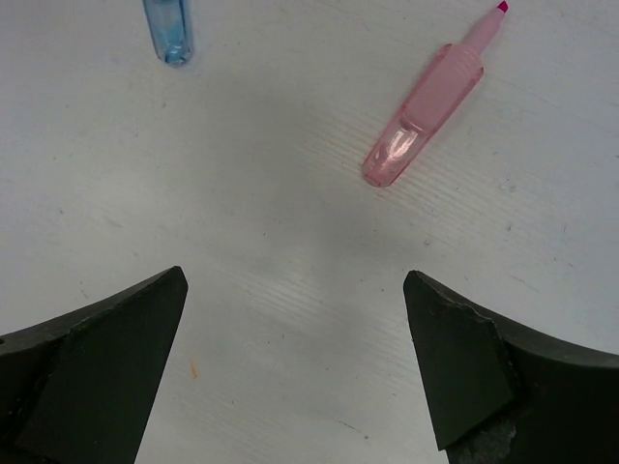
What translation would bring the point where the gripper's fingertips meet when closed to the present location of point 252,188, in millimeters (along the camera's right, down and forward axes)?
(-29, -46, 83)

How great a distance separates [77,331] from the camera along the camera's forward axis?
8.6 centimetres

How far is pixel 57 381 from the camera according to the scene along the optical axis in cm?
7.6

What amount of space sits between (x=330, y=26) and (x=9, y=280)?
0.885ft

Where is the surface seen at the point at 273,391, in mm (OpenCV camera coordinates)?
(-24, 101, 248)

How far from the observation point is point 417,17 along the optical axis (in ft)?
0.69

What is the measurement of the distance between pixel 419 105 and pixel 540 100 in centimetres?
6.9

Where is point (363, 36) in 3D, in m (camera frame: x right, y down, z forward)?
(0.030, -0.115, 0.215)

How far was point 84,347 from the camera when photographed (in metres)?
0.09

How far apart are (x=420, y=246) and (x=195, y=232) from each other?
0.14 metres

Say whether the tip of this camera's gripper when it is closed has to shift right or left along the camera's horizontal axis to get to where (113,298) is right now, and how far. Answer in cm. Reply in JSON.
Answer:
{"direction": "left", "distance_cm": 5.2}

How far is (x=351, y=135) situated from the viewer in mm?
222

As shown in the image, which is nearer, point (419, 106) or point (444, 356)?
point (444, 356)

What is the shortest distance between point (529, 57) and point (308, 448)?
27.3 centimetres

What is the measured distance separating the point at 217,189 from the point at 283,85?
75 millimetres

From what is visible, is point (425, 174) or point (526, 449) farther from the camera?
point (425, 174)

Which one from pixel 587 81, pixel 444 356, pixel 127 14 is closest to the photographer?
pixel 444 356

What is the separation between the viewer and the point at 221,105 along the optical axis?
228 millimetres

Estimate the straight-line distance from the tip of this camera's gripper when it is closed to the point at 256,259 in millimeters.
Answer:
93

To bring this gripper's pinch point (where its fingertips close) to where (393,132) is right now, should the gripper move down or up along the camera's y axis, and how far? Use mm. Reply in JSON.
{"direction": "up", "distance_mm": 76}

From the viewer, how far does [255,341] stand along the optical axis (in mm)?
245

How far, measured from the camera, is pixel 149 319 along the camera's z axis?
11.9cm

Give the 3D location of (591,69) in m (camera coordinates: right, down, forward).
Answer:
(0.154, -0.092, 0.204)

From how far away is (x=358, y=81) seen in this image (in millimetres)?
218

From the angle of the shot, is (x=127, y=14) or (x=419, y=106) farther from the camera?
(x=127, y=14)

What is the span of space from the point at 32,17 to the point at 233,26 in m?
0.13

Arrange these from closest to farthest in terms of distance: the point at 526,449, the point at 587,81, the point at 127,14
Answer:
the point at 526,449 < the point at 587,81 < the point at 127,14
